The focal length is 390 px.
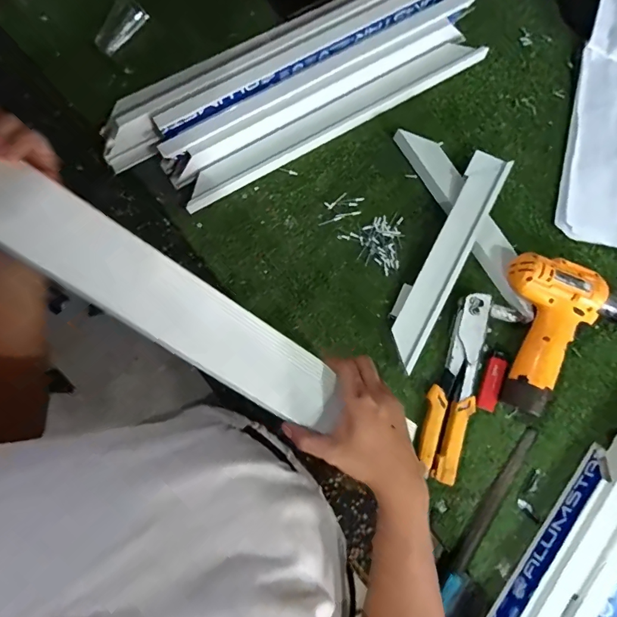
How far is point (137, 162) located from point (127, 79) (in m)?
0.159

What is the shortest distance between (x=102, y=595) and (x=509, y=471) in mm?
480

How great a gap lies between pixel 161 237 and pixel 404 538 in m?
0.485

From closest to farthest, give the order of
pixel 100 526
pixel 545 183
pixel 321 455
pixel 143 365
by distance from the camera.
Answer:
pixel 100 526
pixel 321 455
pixel 545 183
pixel 143 365

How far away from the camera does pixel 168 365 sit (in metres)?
1.403

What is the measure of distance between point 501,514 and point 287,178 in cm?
53.5

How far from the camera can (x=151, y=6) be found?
1.978 feet

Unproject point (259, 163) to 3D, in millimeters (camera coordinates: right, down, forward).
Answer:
(-72, -214, 578)

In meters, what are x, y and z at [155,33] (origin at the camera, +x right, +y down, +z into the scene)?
(-0.240, -0.430, 0.613)

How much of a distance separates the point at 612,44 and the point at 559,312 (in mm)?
466

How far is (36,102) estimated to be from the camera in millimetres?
603

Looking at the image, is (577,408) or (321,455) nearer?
(321,455)

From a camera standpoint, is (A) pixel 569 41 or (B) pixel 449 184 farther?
(A) pixel 569 41

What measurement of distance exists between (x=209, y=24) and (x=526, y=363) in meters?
0.690

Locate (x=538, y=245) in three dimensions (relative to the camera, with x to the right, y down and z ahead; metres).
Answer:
(0.324, -0.088, 0.552)

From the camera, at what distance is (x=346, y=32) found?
56.5 cm

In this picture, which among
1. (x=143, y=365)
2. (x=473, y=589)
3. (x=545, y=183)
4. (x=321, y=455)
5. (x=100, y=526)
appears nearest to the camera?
(x=100, y=526)

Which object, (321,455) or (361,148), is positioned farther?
(361,148)

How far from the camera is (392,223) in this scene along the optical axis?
0.565 meters

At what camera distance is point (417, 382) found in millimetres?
525

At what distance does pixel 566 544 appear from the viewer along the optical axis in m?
0.443

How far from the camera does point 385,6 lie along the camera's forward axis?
22.54 inches

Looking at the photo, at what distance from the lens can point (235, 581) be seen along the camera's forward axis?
0.233 metres
